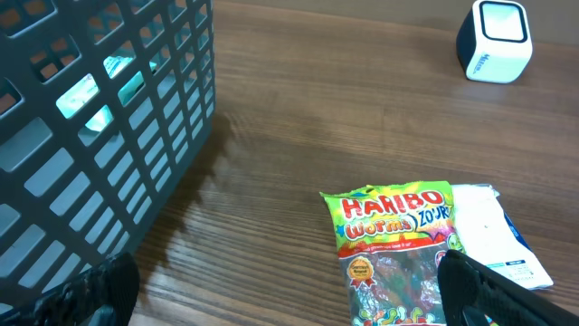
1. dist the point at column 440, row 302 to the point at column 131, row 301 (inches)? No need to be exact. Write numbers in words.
ten inches
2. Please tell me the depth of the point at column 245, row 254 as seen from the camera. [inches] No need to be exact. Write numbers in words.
twelve inches
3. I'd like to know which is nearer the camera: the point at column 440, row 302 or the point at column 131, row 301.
the point at column 131, row 301
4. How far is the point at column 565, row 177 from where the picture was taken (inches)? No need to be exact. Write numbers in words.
fifteen inches
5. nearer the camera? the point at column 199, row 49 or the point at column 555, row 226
the point at column 199, row 49
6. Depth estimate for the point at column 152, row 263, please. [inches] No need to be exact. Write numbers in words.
twelve inches
